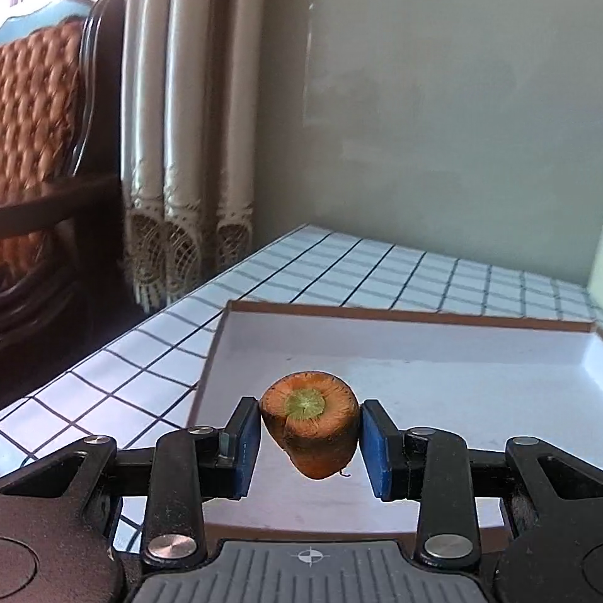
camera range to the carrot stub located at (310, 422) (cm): 13.8
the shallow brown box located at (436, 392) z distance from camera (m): 0.348
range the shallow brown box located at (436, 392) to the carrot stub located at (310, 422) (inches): 9.2
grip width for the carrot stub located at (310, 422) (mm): 28
